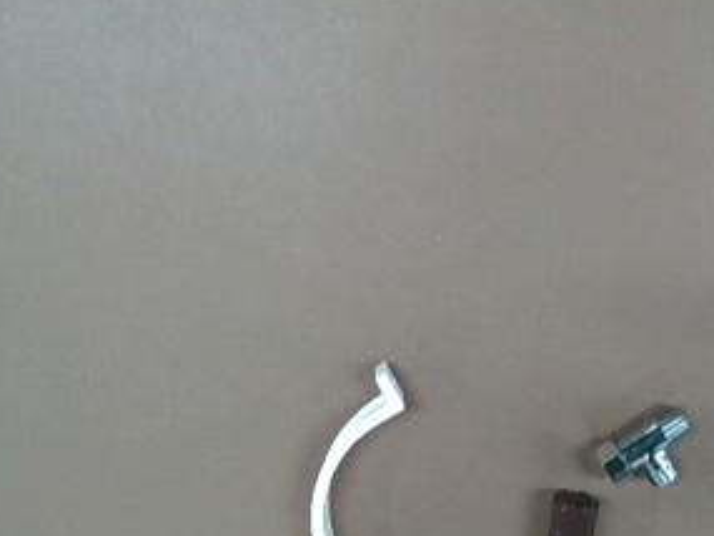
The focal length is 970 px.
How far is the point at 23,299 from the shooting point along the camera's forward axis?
0.621 m

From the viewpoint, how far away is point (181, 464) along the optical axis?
62.2 cm

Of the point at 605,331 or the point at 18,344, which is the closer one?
the point at 605,331

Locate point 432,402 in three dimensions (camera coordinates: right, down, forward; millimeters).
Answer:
(47, 82, 601)

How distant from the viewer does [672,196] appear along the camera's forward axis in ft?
1.868

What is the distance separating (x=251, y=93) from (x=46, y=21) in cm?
12.4

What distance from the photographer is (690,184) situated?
56.7 cm

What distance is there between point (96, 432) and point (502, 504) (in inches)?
9.91

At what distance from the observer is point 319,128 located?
58.9 centimetres

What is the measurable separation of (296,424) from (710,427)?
257mm

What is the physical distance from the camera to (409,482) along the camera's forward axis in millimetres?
608

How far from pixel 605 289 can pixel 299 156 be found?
7.90 inches

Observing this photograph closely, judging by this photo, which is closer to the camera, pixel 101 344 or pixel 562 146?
pixel 562 146

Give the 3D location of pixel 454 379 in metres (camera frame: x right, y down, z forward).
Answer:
(0.061, 0.068, 0.598)

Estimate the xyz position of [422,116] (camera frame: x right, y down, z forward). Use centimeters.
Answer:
(4.0, -9.0, 58.1)

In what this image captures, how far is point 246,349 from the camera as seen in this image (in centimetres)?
61.0

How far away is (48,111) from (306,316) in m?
0.192

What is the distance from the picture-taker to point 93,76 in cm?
60.0

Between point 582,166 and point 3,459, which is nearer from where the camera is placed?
point 582,166

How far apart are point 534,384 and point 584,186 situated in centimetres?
12.6

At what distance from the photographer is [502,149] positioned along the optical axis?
1.896 ft
